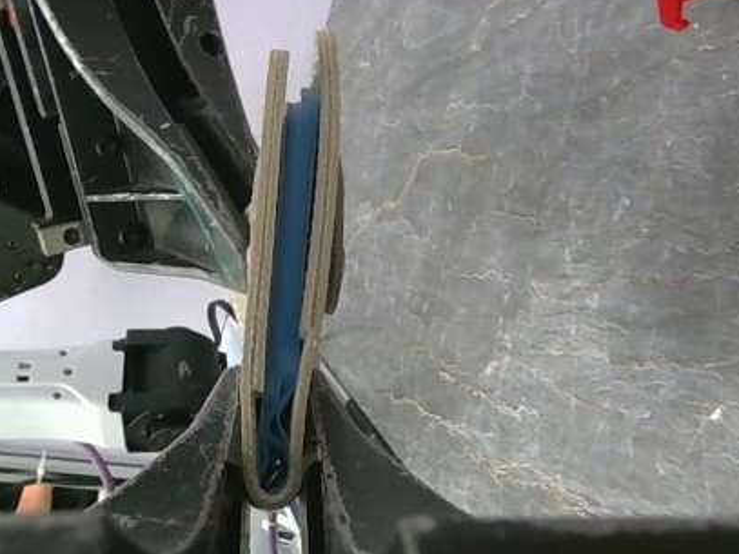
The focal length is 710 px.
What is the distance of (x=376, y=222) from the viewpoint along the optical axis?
1.689ft

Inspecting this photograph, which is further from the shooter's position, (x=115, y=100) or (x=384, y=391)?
(x=384, y=391)

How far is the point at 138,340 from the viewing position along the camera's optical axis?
482 millimetres

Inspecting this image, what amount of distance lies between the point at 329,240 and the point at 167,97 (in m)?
0.115

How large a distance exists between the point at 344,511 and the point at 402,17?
511 millimetres

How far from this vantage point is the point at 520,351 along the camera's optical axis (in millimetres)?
349

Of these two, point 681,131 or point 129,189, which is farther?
point 681,131

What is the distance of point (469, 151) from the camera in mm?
422

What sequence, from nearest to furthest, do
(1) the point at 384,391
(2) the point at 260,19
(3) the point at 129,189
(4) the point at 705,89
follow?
1. (3) the point at 129,189
2. (4) the point at 705,89
3. (1) the point at 384,391
4. (2) the point at 260,19

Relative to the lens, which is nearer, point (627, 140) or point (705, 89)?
point (705, 89)

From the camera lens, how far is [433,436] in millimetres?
403

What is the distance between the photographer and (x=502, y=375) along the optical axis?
35.9 cm

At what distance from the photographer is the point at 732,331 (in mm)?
253

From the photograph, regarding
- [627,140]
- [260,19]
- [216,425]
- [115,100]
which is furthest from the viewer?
[260,19]

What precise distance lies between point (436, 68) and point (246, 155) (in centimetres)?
31.1

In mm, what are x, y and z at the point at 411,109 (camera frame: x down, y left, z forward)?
(-114, -27, 499)

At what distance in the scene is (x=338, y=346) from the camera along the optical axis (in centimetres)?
53.9

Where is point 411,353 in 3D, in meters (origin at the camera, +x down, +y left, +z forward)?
(0.047, -0.025, 0.440)

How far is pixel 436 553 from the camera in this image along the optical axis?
3.8cm

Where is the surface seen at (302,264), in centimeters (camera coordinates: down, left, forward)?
(-0.2, 1.1, 11.4)

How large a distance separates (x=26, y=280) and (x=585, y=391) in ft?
0.868

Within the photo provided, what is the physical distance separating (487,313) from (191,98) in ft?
0.719

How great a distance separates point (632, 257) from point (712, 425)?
2.95 inches
